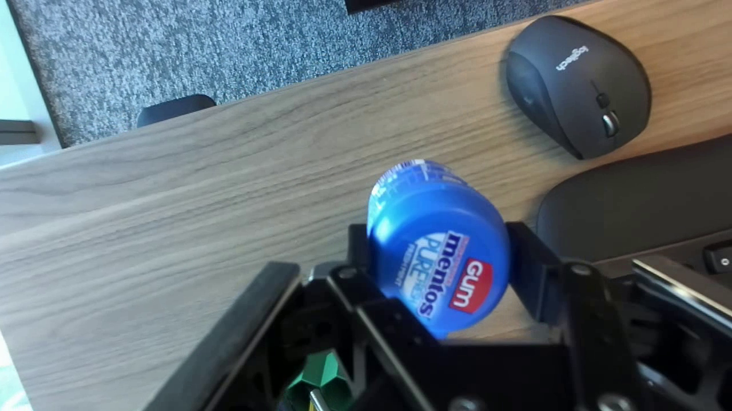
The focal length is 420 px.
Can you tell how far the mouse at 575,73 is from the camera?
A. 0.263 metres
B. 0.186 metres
A.
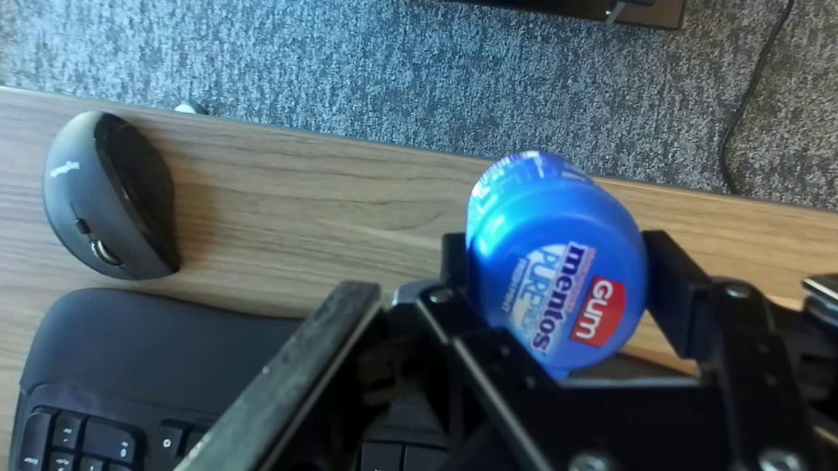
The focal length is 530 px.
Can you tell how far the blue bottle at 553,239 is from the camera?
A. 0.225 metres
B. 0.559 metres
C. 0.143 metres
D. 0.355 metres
C.
